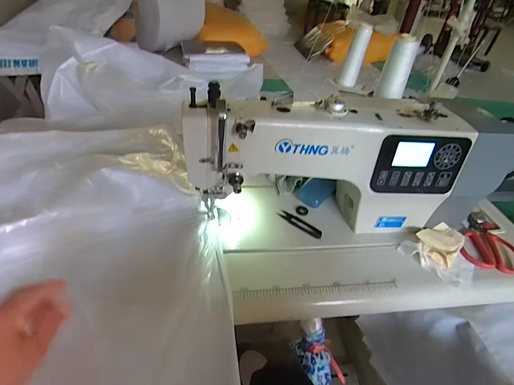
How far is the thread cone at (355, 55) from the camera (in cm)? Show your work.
Endpoints: (367, 23), (344, 86)
Physical size ≈ 19.5 cm
Size in the image = √((367 - 344)² + (86 - 23)²) = 67 px
Focal length ≈ 320 px
Distance = focal length · physical size / size in the image = 320 · 19.5 / 67 = 93.1 cm
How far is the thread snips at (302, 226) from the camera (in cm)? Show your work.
Endpoints: (277, 212), (321, 238)
Physical size ≈ 9.7 cm
Size in the image = √((321 - 277)² + (238 - 212)²) = 51 px
Distance = focal length · physical size / size in the image = 320 · 9.7 / 51 = 60.9 cm
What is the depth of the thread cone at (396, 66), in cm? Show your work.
Endpoints: (409, 34), (386, 98)
Physical size ≈ 18.5 cm
Size in the image = √((409 - 386)² + (98 - 34)²) = 68 px
Distance = focal length · physical size / size in the image = 320 · 18.5 / 68 = 87.1 cm
